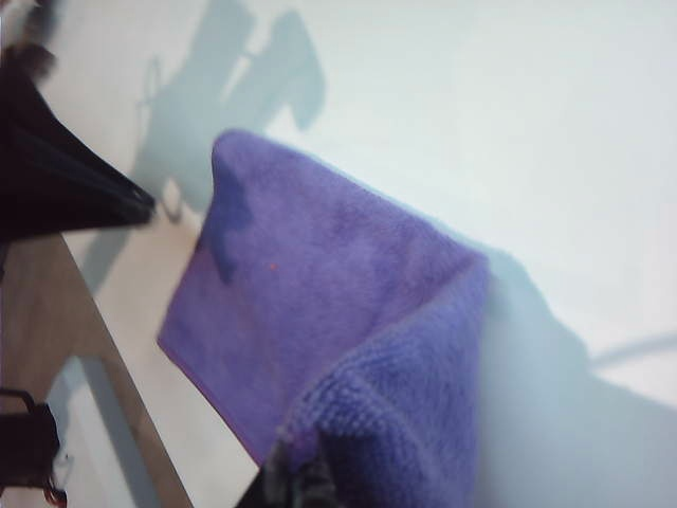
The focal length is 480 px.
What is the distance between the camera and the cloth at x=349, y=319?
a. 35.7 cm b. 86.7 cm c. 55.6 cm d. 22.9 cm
d.
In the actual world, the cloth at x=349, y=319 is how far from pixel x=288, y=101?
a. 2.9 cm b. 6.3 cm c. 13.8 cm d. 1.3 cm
c.
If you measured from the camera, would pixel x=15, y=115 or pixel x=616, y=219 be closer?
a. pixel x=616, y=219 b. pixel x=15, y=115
a.
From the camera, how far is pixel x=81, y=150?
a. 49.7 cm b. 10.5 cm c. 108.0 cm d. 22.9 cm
d.
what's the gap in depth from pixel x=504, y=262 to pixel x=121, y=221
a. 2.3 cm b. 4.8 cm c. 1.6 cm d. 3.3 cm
b.
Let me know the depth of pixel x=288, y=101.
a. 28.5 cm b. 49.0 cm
a.
